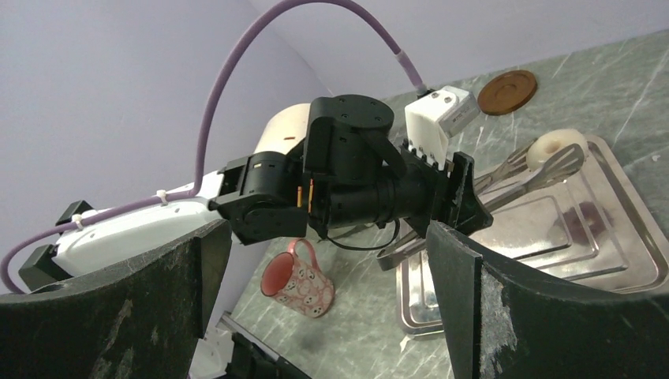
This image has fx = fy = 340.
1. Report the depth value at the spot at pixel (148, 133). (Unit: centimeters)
Around 75.8 centimeters.
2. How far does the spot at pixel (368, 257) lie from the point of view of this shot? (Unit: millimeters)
The spot at pixel (368, 257) sits about 668 millimeters away.
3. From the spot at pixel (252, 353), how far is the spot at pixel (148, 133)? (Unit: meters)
Looks like 0.518 meters.
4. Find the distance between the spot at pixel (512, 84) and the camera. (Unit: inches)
Depth: 26.5 inches.
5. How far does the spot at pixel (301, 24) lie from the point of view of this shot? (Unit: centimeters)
It's 91.3 centimeters away.
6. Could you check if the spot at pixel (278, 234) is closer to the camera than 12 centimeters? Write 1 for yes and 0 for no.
0
